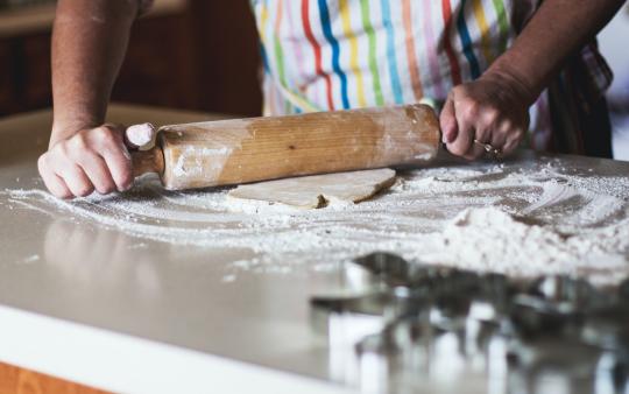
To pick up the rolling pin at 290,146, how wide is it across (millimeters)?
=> About 54 millimeters, judging by the image.
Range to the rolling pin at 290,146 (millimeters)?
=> It's 1327 millimeters away.
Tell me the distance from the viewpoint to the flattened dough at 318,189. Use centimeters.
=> 129.7 centimeters or so.
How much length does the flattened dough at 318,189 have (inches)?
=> That's around 6.1 inches.
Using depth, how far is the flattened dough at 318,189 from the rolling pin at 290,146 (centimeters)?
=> Just about 5.8 centimeters.
